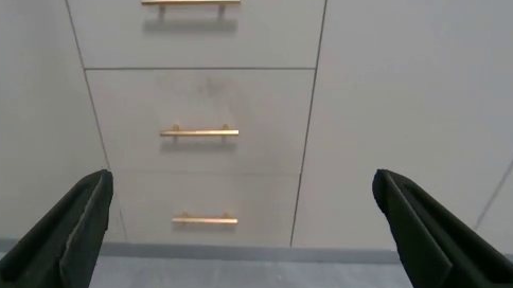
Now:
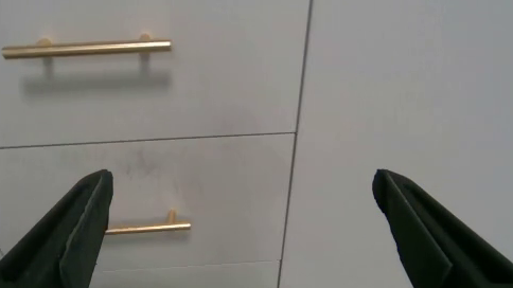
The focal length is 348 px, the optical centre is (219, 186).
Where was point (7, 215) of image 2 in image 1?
[115, 120]
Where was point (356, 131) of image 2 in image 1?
[357, 70]
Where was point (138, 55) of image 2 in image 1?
[218, 6]
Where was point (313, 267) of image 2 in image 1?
[324, 185]
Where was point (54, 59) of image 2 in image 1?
[166, 7]
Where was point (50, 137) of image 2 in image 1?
[154, 61]
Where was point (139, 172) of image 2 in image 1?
[207, 91]
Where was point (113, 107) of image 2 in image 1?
[197, 42]
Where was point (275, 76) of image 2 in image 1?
[302, 26]
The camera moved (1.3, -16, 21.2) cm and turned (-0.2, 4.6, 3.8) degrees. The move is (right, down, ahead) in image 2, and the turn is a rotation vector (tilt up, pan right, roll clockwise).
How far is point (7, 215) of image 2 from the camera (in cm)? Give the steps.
In image 1: (115, 120)
Lens distortion: small
Without the rotation = (115, 120) rotated by (0.2, -4.6, -3.8) degrees = (79, 125)
Parallax in y = 125 - 215 = -90 px
Pixels from centre = 125 - 186 = -61 px
Depth = (focal length * move down - pixels from centre * move ahead) / parallax = (348 * (-16) - (-61) * 21.2) / (-90) = (-5568 - (-1293.2)) / (-90) = -4274.8 / (-90) = 47.5 cm
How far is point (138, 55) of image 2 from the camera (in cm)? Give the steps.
In image 1: (218, 6)
Lens distortion: small
Without the rotation = (218, 6) rotated by (0.2, -4.6, -3.8) degrees = (178, 5)
Parallax in y = 5 - 55 = -50 px
Pixels from centre = 5 - 186 = -181 px
Depth = (focal length * move down - pixels from centre * move ahead) / parallax = (348 * (-16) - (-181) * 21.2) / (-50) = (-5568 - (-3837.2)) / (-50) = -1730.8 / (-50) = 34.6 cm
